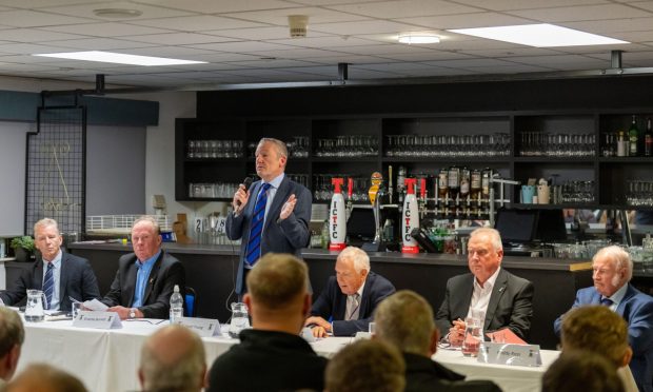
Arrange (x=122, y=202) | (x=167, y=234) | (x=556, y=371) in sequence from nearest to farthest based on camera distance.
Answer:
(x=556, y=371) < (x=167, y=234) < (x=122, y=202)

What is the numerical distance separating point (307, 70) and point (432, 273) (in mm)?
3024

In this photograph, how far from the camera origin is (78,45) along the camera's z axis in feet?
26.3

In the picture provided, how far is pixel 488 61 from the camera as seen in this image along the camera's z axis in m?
9.10

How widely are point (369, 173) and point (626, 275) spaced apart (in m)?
5.57

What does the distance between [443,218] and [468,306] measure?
467 cm

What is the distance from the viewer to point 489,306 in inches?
245

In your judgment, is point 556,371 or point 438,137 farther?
point 438,137

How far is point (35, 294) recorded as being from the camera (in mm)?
6266

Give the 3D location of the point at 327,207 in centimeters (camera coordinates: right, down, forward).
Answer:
(1, 12, 1174)

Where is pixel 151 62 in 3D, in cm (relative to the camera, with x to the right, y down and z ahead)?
(-146, -111, 935)

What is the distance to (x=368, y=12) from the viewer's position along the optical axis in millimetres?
6309

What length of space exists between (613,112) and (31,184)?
5.56 meters

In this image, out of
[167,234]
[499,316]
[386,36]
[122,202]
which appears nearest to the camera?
[499,316]

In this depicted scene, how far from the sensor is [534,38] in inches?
297

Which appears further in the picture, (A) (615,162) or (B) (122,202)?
(B) (122,202)

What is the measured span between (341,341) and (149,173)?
7.30 metres

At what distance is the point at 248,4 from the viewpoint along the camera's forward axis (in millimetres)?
6043

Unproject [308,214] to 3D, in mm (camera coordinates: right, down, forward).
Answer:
(-112, 112, 6871)

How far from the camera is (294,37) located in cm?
726

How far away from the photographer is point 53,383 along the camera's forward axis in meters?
2.40

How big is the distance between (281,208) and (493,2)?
5.94 ft

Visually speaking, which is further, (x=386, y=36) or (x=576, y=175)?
(x=576, y=175)
